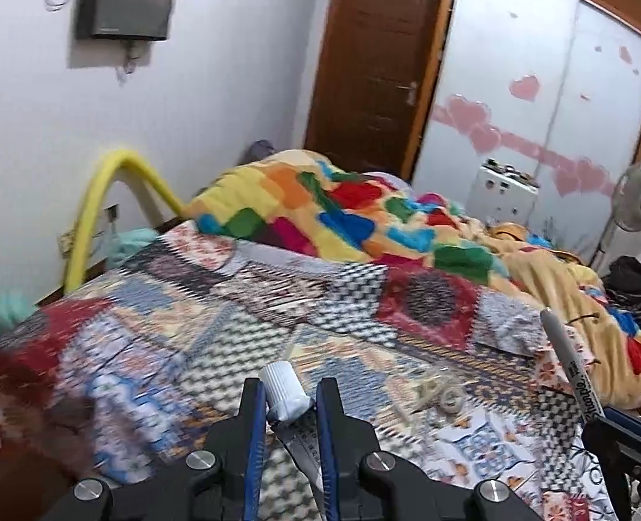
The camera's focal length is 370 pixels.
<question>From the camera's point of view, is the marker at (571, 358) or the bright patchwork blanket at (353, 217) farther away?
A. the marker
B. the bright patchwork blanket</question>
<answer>B.</answer>
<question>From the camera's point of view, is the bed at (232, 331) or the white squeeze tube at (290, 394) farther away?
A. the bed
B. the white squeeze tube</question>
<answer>A.</answer>
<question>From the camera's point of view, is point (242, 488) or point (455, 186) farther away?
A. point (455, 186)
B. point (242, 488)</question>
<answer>A.</answer>
